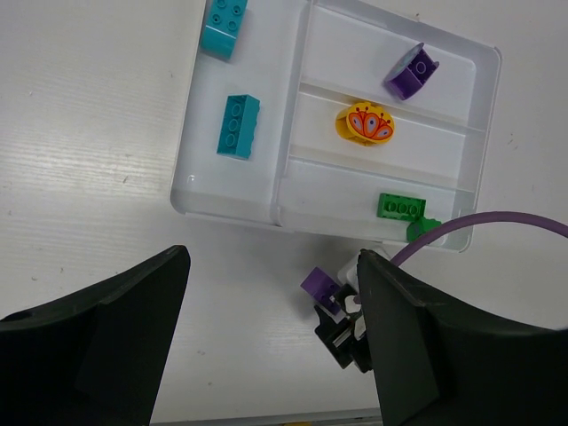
### Let me check the distance from the spot at pixel column 362, row 166 to the spot at pixel column 173, row 377.
Options: 20.5 centimetres | 33.5 centimetres
33.5 centimetres

### How far off is the spot at pixel column 301, row 60 from whoever took this picture?
Options: 39.3 centimetres | 20.4 centimetres | 75.6 centimetres | 10.6 centimetres
39.3 centimetres

### need distance the spot at pixel column 301, row 60 to the spot at pixel column 151, row 227
Options: 24.9 centimetres | 12.8 centimetres
24.9 centimetres

### From this vantage point, how far off is the spot at pixel column 362, row 166?
Options: 20.7 centimetres | 43.5 centimetres | 30.0 centimetres
43.5 centimetres

### How much distance lies between the spot at pixel column 187, row 400 and the spot at pixel column 256, row 148, point to point?
Options: 18.2 centimetres | 6.6 centimetres | 30.2 centimetres | 10.9 centimetres
30.2 centimetres

### How far is the spot at pixel column 187, row 400 from where the picture was taken?
Options: 26.5 centimetres | 60.8 centimetres | 40.2 centimetres
40.2 centimetres

### i need the depth for the spot at pixel column 173, row 377
Options: 14.3 centimetres | 65.3 centimetres | 39.4 centimetres | 23.8 centimetres
39.4 centimetres

### What is the depth value of the spot at pixel column 256, row 148?
Options: 39.6 centimetres | 23.3 centimetres
39.6 centimetres

